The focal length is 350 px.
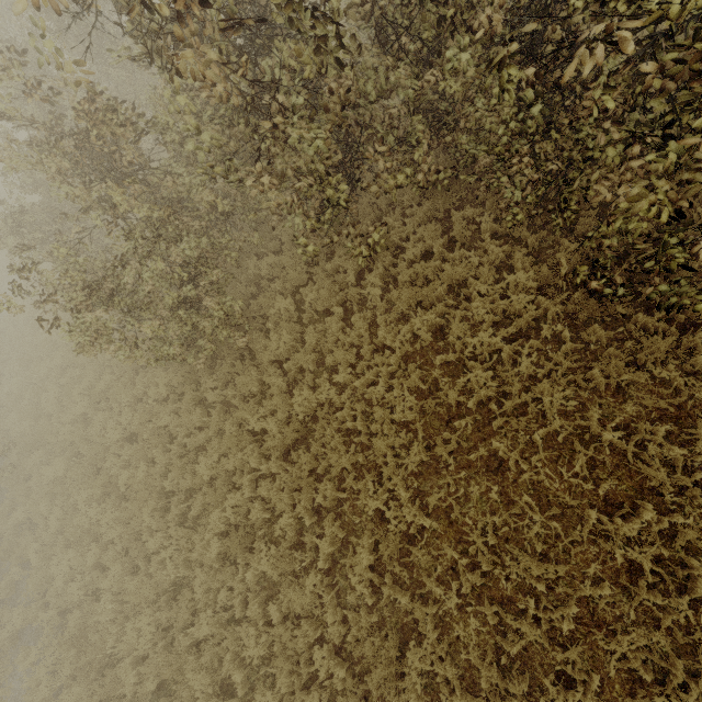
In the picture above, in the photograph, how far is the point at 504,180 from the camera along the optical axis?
5914 millimetres

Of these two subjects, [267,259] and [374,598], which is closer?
[374,598]

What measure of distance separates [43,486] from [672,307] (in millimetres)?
15302

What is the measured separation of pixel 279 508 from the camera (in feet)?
23.1

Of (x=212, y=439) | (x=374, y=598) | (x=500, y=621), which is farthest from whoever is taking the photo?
(x=212, y=439)

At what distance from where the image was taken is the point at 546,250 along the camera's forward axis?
22.0 feet

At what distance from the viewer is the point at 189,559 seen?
8.06m

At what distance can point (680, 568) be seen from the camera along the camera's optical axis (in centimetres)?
457

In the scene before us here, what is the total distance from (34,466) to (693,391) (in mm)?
16822

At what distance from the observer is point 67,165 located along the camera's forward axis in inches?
241

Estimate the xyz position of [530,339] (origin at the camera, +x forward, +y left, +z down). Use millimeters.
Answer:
(6320, -3229, -207)

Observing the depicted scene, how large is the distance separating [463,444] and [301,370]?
411 cm

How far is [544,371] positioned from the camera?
224 inches

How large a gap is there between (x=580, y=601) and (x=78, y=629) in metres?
10.8

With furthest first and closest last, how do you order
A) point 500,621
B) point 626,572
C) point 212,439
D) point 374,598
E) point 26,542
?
point 26,542 → point 212,439 → point 374,598 → point 500,621 → point 626,572

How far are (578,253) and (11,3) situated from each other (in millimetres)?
16387

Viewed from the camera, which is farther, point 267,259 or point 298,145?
point 267,259

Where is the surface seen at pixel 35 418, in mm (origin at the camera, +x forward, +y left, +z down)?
(12656, 11371, 2432)

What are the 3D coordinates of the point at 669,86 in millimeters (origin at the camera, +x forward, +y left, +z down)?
(2977, -2702, -2246)

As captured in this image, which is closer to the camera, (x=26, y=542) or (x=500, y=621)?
(x=500, y=621)

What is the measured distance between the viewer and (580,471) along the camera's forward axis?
17.5ft

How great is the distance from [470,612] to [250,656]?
429 cm

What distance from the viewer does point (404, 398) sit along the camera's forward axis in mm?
7020
